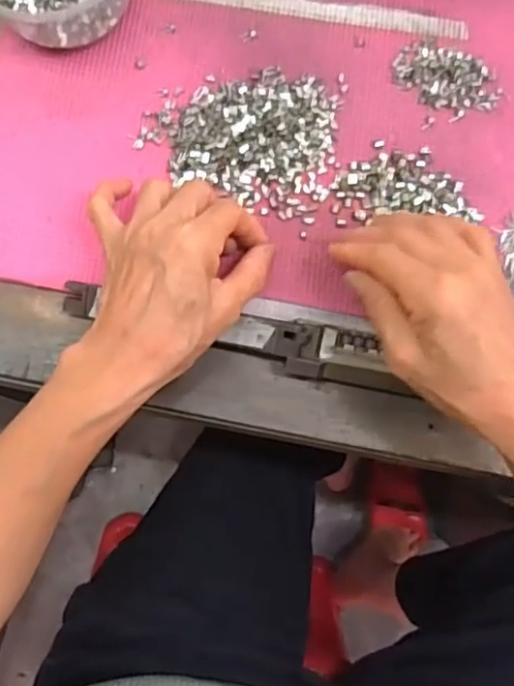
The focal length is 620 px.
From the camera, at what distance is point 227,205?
353 millimetres

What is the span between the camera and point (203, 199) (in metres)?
0.360

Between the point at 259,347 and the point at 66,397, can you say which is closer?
the point at 66,397

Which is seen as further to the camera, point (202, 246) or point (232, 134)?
point (232, 134)

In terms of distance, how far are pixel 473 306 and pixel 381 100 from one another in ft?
0.620

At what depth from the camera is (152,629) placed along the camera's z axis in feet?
1.695

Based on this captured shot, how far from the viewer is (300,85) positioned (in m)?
0.415

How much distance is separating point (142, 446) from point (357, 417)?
2.430ft

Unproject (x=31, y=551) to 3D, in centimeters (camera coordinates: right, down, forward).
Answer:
(-12.4, 11.4, 34.0)

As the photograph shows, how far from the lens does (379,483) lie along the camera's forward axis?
41.09 inches

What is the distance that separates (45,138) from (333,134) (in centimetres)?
19.0

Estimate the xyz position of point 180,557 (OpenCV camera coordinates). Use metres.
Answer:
(-0.070, 0.193, 0.566)

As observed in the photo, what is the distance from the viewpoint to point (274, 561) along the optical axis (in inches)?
23.10

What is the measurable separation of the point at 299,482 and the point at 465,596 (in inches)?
9.47

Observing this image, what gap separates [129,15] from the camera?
41.8 cm

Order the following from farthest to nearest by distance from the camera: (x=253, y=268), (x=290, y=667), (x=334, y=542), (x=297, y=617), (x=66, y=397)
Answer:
1. (x=334, y=542)
2. (x=297, y=617)
3. (x=290, y=667)
4. (x=253, y=268)
5. (x=66, y=397)

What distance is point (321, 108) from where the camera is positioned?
16.28 inches

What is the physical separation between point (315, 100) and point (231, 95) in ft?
0.183

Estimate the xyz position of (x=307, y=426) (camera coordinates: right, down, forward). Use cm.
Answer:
(3.1, 5.1, 39.2)

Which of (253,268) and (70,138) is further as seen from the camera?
(70,138)

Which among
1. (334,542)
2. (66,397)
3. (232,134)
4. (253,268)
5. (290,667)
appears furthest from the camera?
(334,542)

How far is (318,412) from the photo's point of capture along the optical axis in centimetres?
39.3

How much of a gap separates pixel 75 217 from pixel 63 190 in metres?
0.020
